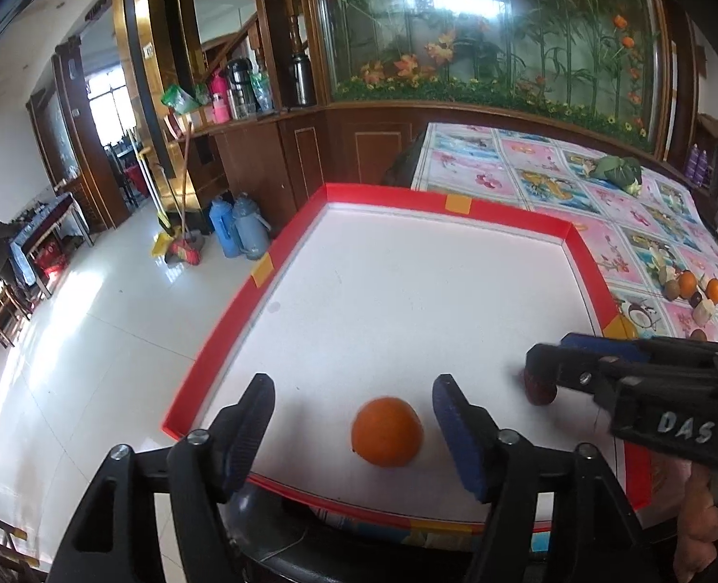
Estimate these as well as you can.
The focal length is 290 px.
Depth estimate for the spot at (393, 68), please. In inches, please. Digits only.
42
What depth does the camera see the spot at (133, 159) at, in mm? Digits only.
2569
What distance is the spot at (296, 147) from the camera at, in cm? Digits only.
131
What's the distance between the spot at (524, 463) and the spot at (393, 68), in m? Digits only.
1.47
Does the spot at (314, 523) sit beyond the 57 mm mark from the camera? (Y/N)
Y
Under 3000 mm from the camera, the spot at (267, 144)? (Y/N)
Y
